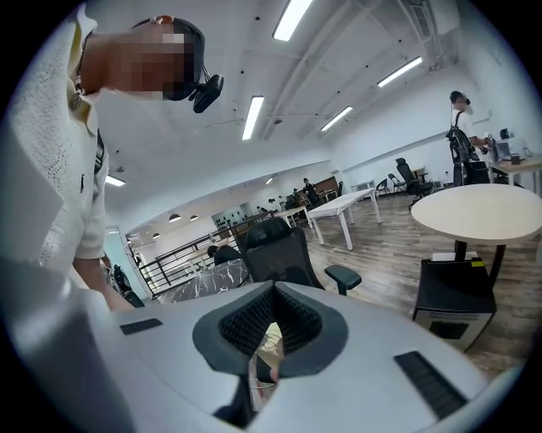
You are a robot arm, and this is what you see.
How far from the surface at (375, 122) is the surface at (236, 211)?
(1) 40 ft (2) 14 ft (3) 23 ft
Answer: 3
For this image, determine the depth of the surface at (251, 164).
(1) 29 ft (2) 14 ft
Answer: 2
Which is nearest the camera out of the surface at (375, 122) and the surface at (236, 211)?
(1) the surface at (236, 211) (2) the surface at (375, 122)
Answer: 2
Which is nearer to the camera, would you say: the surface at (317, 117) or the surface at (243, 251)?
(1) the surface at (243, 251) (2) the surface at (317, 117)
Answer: 1
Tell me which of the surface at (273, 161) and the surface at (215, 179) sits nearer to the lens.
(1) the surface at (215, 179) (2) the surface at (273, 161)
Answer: 1
